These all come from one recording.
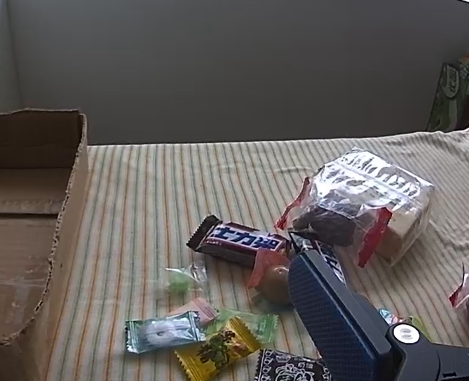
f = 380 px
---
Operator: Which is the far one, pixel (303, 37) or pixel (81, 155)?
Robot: Pixel (303, 37) is further.
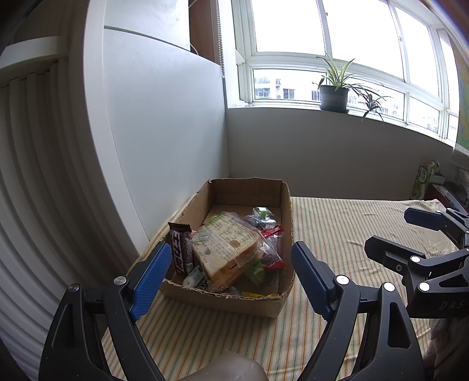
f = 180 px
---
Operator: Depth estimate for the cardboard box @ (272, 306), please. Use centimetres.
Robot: It's 15.3 cm away.
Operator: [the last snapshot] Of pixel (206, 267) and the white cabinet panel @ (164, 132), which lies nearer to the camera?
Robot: Pixel (206, 267), by the look of it.
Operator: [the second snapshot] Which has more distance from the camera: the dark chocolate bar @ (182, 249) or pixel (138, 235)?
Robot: Pixel (138, 235) sits farther back.
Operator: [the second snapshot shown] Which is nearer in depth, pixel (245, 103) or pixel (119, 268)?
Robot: Pixel (119, 268) is closer to the camera.
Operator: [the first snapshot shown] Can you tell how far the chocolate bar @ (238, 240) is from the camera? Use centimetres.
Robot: The chocolate bar @ (238, 240) sits about 29.0 cm away.
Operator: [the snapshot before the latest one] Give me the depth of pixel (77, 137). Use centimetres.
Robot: That's 34.7 cm.
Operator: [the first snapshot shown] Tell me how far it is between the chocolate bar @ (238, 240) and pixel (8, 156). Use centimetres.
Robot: About 24.9 cm, straight-line.
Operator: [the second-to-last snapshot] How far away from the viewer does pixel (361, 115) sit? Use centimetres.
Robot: Close to 95.9 cm.
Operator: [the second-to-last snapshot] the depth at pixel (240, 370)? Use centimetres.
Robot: Looks like 21.8 cm.
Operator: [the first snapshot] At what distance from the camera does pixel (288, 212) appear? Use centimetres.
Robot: It's about 32.1 cm away.
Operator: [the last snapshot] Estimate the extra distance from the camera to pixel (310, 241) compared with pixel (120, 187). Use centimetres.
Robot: It's 6.8 cm farther away.
